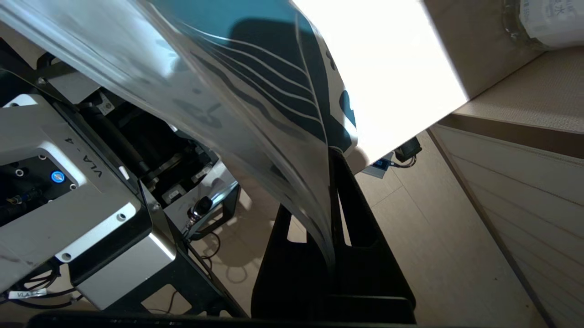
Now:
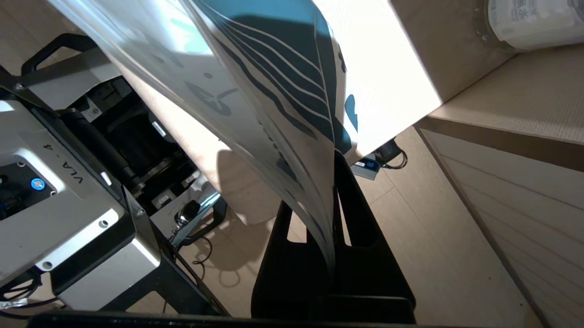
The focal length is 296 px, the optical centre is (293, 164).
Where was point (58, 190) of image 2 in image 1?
[79, 183]
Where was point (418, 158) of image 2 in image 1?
[427, 157]
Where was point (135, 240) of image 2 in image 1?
[151, 234]
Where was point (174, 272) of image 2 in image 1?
[189, 266]
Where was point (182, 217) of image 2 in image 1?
[195, 213]
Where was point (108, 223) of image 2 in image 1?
[126, 216]
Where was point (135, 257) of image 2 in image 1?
[151, 250]
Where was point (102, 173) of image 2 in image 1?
[120, 167]
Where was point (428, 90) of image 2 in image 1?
[454, 87]
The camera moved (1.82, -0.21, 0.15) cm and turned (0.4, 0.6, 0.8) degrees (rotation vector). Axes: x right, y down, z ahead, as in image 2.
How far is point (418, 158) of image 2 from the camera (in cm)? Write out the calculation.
In image 1: (427, 157)
Lens distortion: small
Without the rotation = (427, 157) rotated by (-0.4, -0.6, -0.8) degrees = (423, 157)
Disparity in x = 423 - 418 = 5 px, too small to triangulate
Estimated depth ~ 116.7 cm
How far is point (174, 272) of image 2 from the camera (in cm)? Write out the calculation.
In image 1: (189, 266)
Lens distortion: small
Without the rotation = (189, 266) rotated by (-0.4, -0.6, -0.8) degrees = (187, 270)
Disparity in x = 187 - 174 = 13 px
Pixels from centre = 187 - 293 = -106 px
Depth = (focal length * move right - pixels from centre * move ahead) / disparity = (296 * 1.82 - (-106) * 0.15) / 13 = (538.72 - (-15.9)) / 13 = 554.62 / 13 = 42.7 cm
